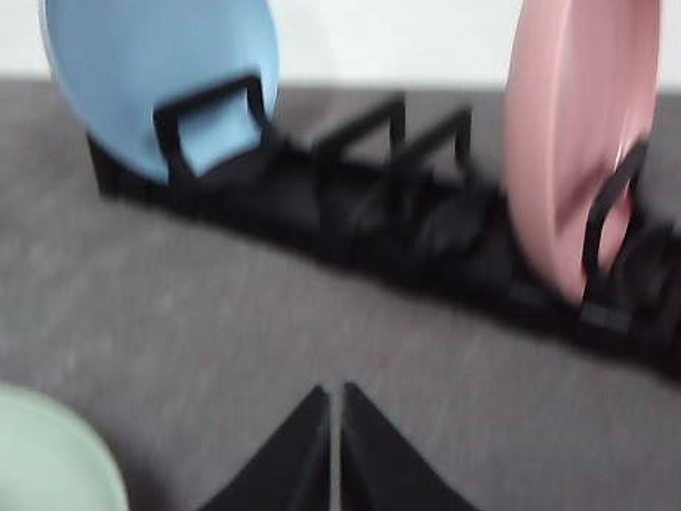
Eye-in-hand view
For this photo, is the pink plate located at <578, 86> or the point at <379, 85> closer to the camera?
The pink plate located at <578, 86>.
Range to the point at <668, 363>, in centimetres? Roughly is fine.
31 cm.
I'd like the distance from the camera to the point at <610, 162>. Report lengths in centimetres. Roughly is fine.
40 cm.
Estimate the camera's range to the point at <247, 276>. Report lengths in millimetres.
396 mm.
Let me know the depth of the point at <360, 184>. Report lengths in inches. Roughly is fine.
19 in.
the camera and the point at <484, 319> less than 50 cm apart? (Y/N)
Y.
